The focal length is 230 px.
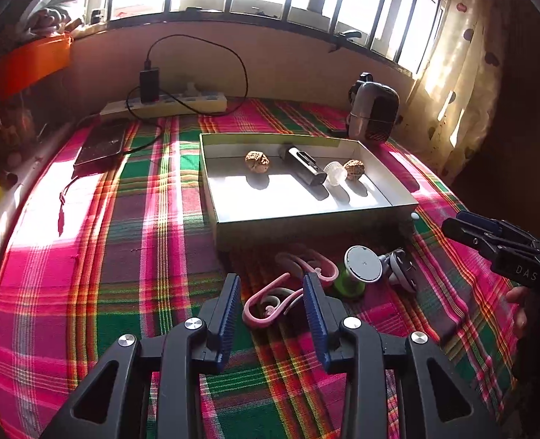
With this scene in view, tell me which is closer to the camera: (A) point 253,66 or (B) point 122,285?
(B) point 122,285

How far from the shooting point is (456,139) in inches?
23.69

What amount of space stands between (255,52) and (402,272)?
540 millimetres

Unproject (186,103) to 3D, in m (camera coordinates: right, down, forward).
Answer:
(-0.157, -0.221, 0.371)

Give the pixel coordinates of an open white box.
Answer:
(301, 208)

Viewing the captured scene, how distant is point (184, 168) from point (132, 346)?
22.8 cm

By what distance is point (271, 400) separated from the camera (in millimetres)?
111

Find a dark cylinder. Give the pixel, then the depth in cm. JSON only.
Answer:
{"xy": [304, 167], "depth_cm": 27.0}

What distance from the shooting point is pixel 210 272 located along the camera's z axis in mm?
171

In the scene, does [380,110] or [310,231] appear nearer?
[310,231]

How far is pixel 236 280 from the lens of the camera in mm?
109

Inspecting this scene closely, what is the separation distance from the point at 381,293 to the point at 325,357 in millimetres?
145

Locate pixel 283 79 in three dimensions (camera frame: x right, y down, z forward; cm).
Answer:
(3.5, -36.5, 51.3)

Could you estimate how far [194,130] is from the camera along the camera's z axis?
33.3 cm

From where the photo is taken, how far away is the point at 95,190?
205 millimetres

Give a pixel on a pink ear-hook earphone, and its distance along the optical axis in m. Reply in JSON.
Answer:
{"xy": [260, 306], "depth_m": 0.148}

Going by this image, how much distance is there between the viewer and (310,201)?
0.834ft

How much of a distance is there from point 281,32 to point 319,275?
554mm

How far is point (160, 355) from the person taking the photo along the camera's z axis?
2.49 inches

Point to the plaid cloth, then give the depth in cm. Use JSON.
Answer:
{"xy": [97, 267], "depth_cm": 14.8}

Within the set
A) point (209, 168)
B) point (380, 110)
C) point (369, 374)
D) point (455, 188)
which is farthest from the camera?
point (455, 188)
